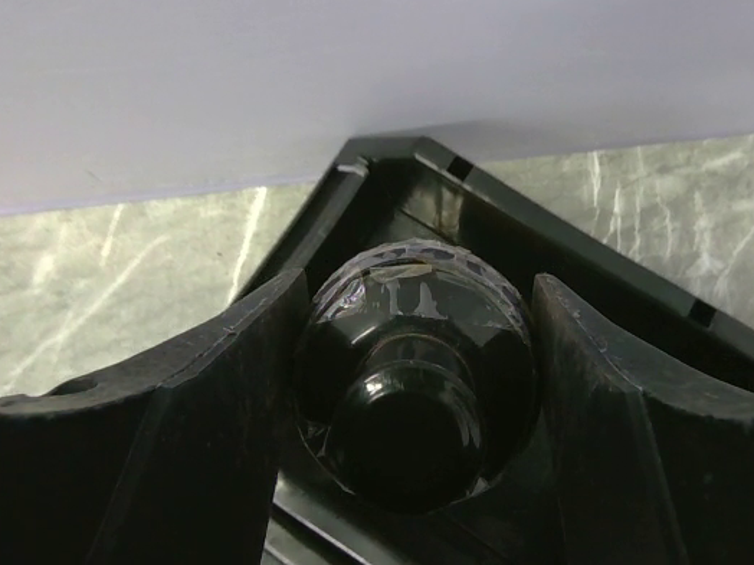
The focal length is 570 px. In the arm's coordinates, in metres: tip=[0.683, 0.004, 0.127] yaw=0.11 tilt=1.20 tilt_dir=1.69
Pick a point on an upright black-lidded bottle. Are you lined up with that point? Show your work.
Upright black-lidded bottle: at (409, 371)
Spot straight below the gripper: (417, 287)
Error right in the image ≈ 0.001 m
Error up in the image ≈ -0.024 m
Image right, in the arm's axes = (cos(yaw), sin(yaw)) = (cos(0.11), sin(0.11)) = (0.994, 0.110)
Image up, in the arm's axes = (-sin(yaw), cos(yaw)) = (-0.110, 0.994)
Move = error right * image right + error up * image up = 0.001 * (0.994, 0.110) + (-0.024) * (-0.110, 0.994) = (0.004, -0.024) m
Goal = tip + move = (0.683, 0.004) + (0.004, -0.024) = (0.687, -0.020) m
Length of the move = sqrt(0.004^2 + (-0.024)^2) = 0.024 m
Lined up (within 0.02 m)? 0.024 >= 0.02, so no
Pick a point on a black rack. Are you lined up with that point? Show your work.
Black rack: at (449, 170)
Spot straight below the gripper: (417, 287)
Error right in the image ≈ 0.009 m
Error up in the image ≈ 0.045 m
Image right, in the arm's axes = (cos(yaw), sin(yaw)) = (cos(0.11), sin(0.11)) = (0.994, 0.110)
Image up, in the arm's axes = (-sin(yaw), cos(yaw)) = (-0.110, 0.994)
Move = error right * image right + error up * image up = 0.009 * (0.994, 0.110) + 0.045 * (-0.110, 0.994) = (0.004, 0.046) m
Goal = tip + move = (0.683, 0.004) + (0.004, 0.046) = (0.687, 0.050) m
Length of the move = sqrt(0.004^2 + 0.046^2) = 0.046 m
Lined up (within 0.02 m)? 0.046 >= 0.02, so no
